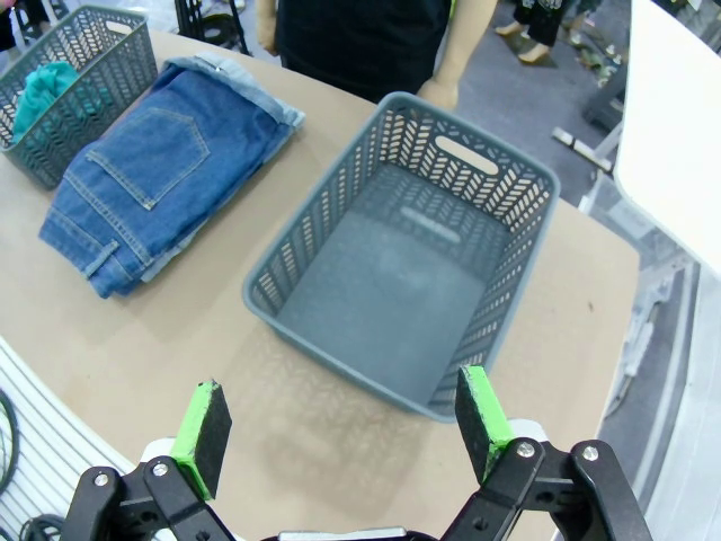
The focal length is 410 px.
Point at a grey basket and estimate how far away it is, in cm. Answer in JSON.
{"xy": [394, 278], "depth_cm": 49.1}
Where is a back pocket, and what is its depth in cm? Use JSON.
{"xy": [156, 147], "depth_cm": 46.4}
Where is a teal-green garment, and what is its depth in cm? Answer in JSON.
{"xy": [51, 79], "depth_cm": 44.5}
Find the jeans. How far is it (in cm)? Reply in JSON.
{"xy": [143, 186], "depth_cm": 43.9}
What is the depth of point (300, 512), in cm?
39.3
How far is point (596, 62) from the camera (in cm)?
205.4
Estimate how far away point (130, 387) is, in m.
0.420
